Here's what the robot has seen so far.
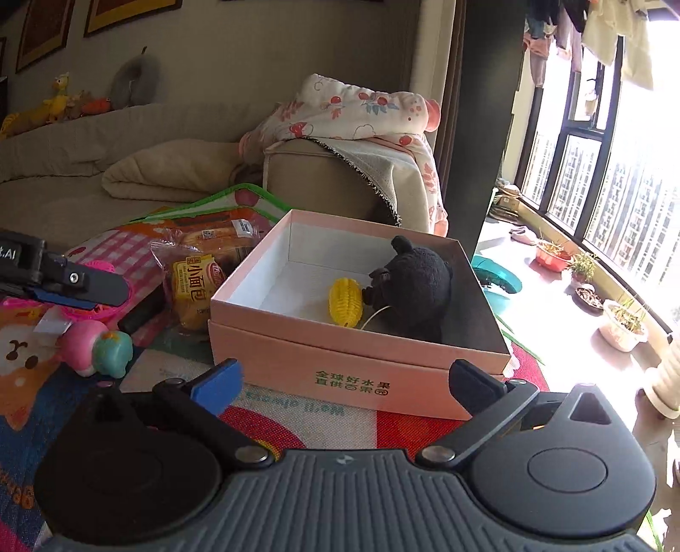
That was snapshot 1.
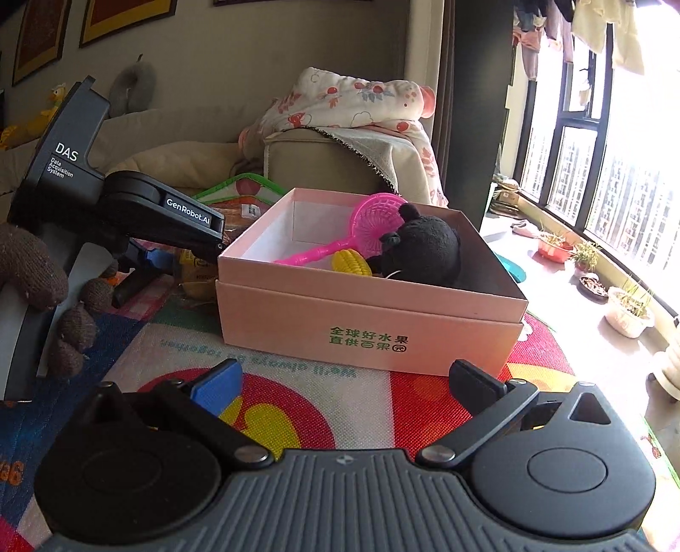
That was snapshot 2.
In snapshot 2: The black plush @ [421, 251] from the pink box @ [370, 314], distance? Straight line: 3.7 inches.
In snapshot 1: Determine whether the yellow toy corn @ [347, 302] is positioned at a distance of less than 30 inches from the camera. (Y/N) Y
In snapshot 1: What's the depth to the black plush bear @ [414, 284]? That's 10.2 inches.
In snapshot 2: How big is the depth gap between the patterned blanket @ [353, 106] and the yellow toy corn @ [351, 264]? 8.4 inches, approximately.
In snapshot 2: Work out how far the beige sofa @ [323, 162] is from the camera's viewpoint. Looks like 18.2 inches.
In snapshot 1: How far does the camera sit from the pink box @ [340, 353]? Somewhere near 7.5 inches.
